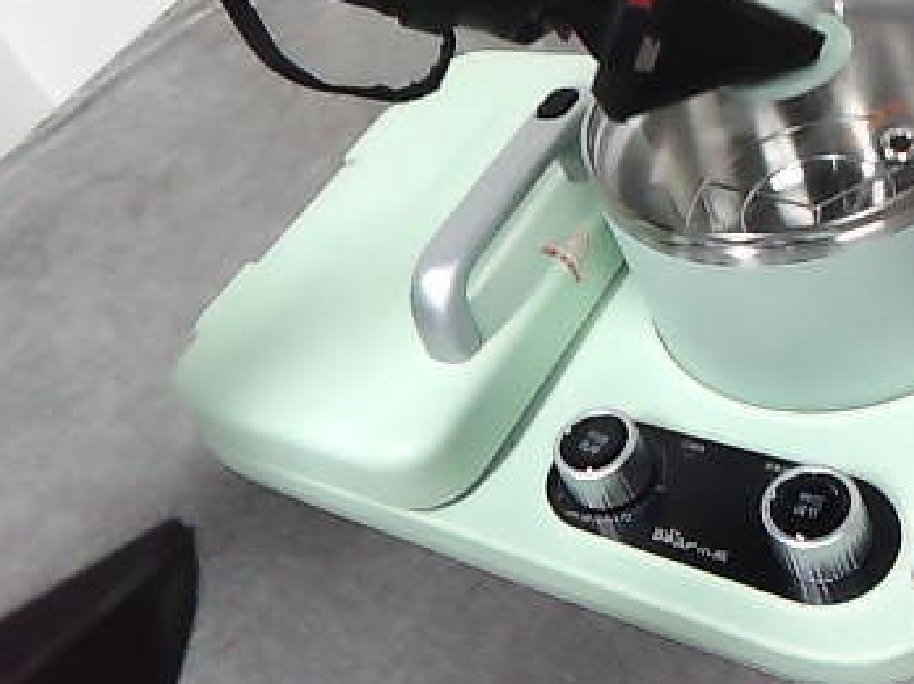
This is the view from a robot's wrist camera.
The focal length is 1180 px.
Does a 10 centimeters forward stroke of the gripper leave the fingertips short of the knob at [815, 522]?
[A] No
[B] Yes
[B]

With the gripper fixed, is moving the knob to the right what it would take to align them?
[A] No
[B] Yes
[A]

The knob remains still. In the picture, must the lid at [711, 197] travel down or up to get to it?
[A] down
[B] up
[A]

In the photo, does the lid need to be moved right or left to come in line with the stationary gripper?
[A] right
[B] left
[B]

